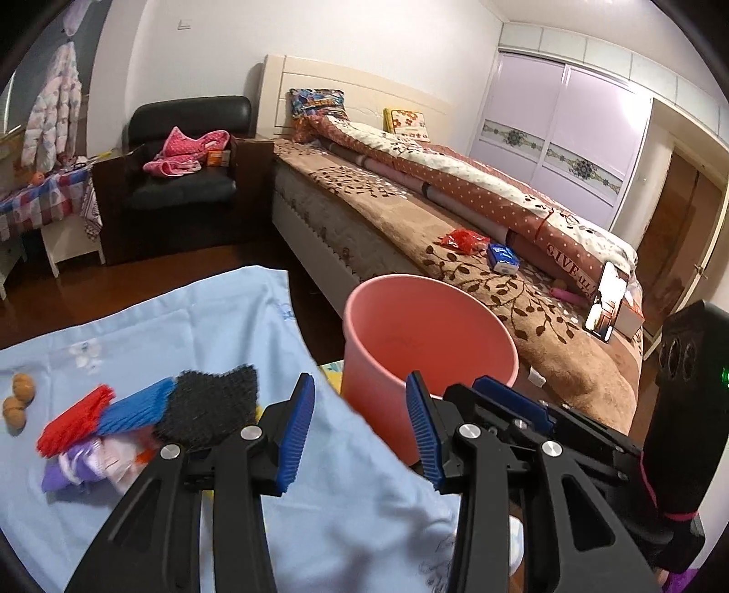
The Euclidean distance from the black armchair at <182, 182> to the blue tissue pack at <504, 257> measures 52.1in.
The estimated distance from the brown leaf-patterned blanket at <454, 258> to the surface at <561, 317> is 9.7in.
Between the surface at <287, 92> and the surface at <433, 265>, the distance is 66.0in.
The brown leaf-patterned blanket at <454, 258> appears at a camera distance of 21.2in.
